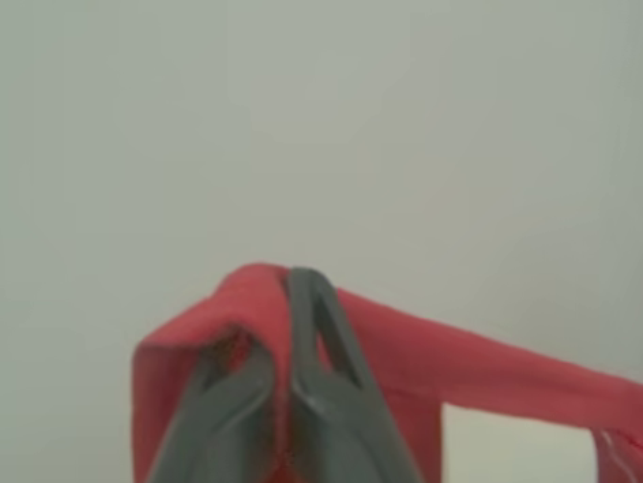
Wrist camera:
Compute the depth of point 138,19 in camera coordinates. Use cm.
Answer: 41.4
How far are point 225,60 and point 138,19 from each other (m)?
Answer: 0.062
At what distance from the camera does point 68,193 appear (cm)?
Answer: 39.3
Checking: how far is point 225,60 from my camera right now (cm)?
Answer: 44.2
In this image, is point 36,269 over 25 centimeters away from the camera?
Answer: Yes
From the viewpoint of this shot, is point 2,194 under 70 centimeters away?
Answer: Yes
